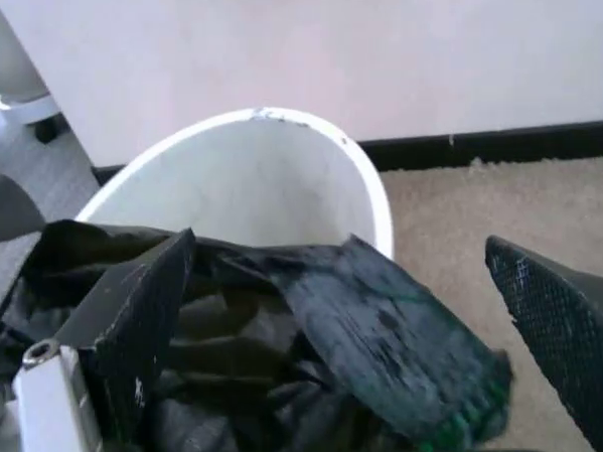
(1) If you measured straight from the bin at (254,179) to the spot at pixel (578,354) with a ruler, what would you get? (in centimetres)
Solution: about 25.8 cm
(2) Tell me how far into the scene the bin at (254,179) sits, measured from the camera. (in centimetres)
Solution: about 30.5 cm
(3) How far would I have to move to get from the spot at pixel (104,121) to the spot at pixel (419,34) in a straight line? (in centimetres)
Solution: about 57.8 cm
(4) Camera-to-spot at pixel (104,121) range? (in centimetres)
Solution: about 62.6 cm
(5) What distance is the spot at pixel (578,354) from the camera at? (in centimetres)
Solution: about 7.9 cm
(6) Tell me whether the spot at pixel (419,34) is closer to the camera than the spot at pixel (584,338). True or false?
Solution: false
